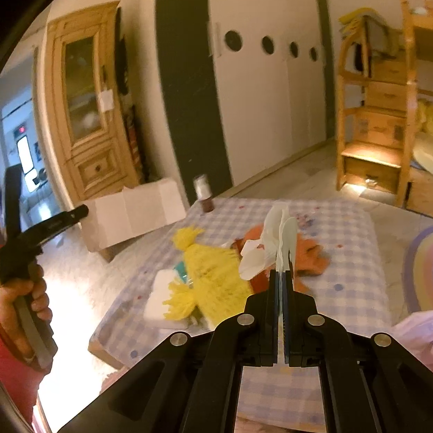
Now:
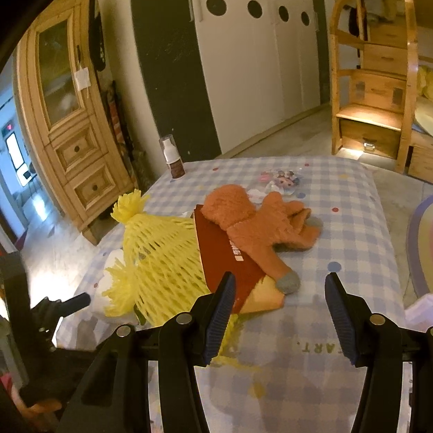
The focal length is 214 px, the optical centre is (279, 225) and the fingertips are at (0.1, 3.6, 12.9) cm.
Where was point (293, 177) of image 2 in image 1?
[308, 218]
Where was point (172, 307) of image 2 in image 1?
[226, 314]
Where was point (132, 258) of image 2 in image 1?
[193, 276]
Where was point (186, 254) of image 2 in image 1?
[234, 275]
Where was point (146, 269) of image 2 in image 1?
[206, 285]
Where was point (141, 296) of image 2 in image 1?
[201, 305]
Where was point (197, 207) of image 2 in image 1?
[237, 240]
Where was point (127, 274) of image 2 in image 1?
[188, 289]
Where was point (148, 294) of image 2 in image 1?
[206, 304]
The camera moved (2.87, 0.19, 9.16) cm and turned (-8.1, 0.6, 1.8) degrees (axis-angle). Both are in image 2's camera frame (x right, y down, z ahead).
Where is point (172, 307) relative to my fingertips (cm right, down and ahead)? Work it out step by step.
In image 1: (226, 314)
Lens distortion: too large to triangulate
Depth by eye ≈ 14.8 cm
Right of the camera ≈ -8.7 cm
Down from the camera ≈ 6.6 cm
Offset = (right, down, depth) − fingertips = (-8.7, 6.6, 14.8) − (0.1, 3.6, 12.9) = (-8.8, 3.0, 1.9) cm
If I closed now, would that point be between the fingertips? no
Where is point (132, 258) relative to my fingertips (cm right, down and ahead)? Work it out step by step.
In image 1: (193, 276)
Lens distortion: too large to triangulate
Depth by eye ≈ 15.7 cm
Right of the camera ≈ -13.2 cm
Down from the camera ≈ 2.9 cm
Offset = (right, down, depth) − fingertips = (-13.2, 2.9, 15.7) − (0.1, 3.6, 12.9) = (-13.3, -0.7, 2.8) cm
If I closed now, would that point be between the fingertips? no
